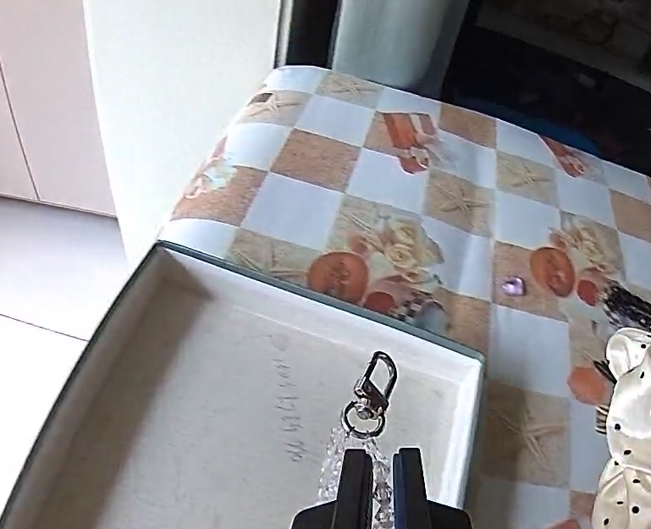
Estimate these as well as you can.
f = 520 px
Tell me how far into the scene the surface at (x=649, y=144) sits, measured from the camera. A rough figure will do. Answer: about 0.86m
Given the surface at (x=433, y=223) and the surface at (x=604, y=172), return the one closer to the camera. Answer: the surface at (x=433, y=223)
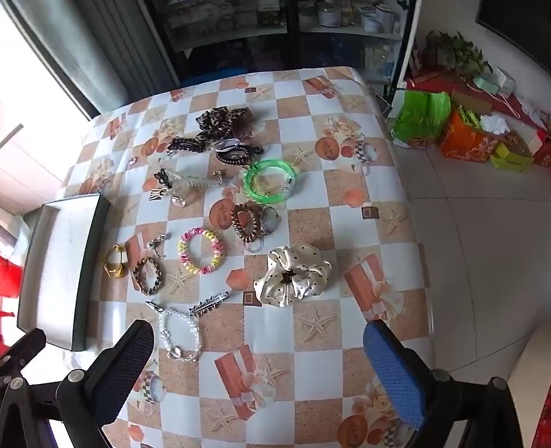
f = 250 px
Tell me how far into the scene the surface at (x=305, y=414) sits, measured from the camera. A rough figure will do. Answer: about 0.24m
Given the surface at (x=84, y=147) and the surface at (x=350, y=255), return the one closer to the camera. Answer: the surface at (x=350, y=255)
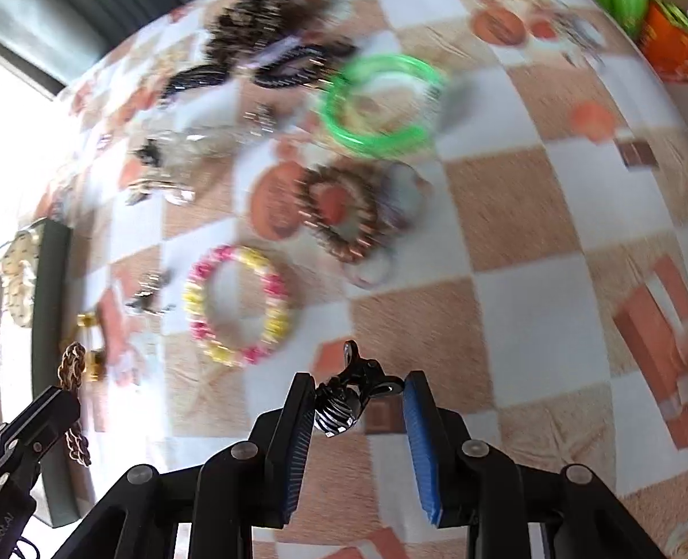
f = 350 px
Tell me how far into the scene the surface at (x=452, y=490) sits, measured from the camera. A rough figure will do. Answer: about 0.06m
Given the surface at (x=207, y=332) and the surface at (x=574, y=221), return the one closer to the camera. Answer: the surface at (x=574, y=221)
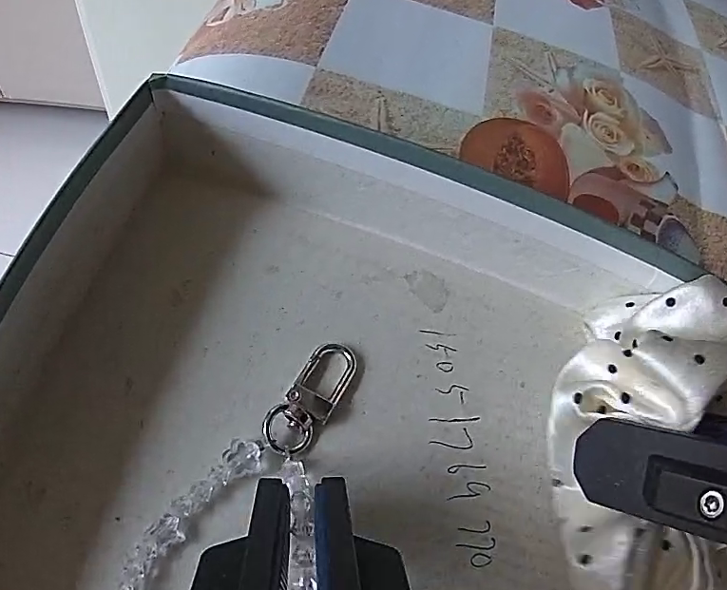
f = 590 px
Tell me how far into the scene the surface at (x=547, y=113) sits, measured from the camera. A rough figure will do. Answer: about 0.22m
